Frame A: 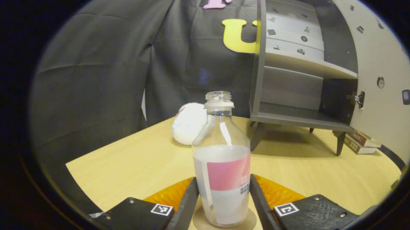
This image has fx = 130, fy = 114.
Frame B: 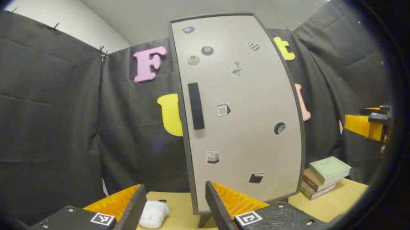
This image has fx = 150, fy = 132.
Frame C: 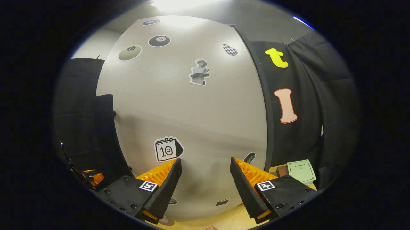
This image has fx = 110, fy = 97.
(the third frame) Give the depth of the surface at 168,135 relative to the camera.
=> Its depth is about 13.9 cm.
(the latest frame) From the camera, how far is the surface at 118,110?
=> It's about 10.2 cm away.
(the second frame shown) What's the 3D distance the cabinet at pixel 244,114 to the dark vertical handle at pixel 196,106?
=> Looks like 14.6 cm.
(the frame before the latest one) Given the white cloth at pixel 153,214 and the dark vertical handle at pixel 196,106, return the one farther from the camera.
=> The white cloth, I'd say.
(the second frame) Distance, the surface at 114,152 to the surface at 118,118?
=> I get 32.3 cm.
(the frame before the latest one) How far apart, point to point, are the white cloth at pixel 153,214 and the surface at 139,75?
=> ~113.4 cm
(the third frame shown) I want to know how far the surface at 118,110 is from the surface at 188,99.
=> I'd say 11.0 cm.
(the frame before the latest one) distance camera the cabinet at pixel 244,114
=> Depth: 42.0 cm.
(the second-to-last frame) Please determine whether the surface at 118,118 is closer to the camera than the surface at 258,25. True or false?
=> false
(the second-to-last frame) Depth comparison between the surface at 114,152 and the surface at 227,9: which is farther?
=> That's the surface at 227,9.
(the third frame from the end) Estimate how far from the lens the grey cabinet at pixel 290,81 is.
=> Depth: 50.2 cm.
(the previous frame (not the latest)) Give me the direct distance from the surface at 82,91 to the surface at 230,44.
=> Around 115.5 cm.
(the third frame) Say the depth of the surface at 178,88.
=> The camera is 15.2 cm from the surface at 178,88.
